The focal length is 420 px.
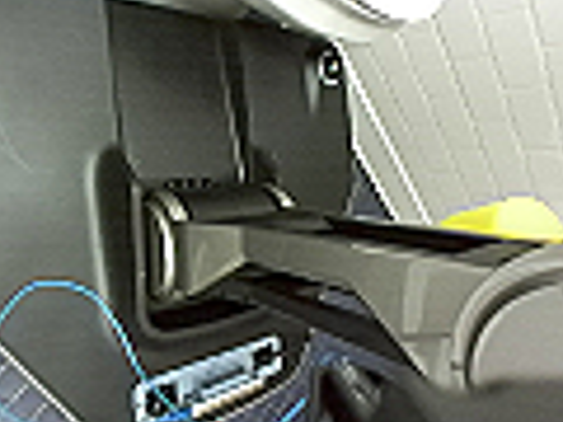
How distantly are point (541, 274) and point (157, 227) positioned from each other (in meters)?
0.349

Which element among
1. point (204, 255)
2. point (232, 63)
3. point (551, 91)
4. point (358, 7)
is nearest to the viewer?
point (204, 255)

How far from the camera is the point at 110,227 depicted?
0.451m

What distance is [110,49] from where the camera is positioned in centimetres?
49.8

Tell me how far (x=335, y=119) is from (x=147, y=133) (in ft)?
1.064

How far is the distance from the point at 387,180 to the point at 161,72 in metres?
0.873

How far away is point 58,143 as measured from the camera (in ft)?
1.418

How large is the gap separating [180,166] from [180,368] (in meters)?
0.258

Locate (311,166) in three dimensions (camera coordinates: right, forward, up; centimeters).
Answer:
(4.8, 67.8, 7.1)

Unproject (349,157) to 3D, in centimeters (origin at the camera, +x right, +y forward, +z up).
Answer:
(11.7, 73.4, 9.3)

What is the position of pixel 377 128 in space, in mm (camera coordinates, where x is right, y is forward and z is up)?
(255, 1139, 219)

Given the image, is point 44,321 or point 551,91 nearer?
point 44,321

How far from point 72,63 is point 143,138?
0.379ft

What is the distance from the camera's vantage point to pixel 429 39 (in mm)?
859

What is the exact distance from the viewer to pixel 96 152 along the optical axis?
1.494 ft

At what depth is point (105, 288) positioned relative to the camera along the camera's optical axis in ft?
1.478

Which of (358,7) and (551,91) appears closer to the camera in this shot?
(358,7)

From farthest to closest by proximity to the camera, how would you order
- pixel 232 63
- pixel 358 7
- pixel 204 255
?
pixel 232 63 > pixel 358 7 > pixel 204 255

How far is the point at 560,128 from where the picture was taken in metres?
0.842

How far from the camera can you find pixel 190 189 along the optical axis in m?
0.478

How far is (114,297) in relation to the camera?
0.456m

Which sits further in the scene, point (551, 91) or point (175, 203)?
point (551, 91)

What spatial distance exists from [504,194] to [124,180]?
36.44 inches
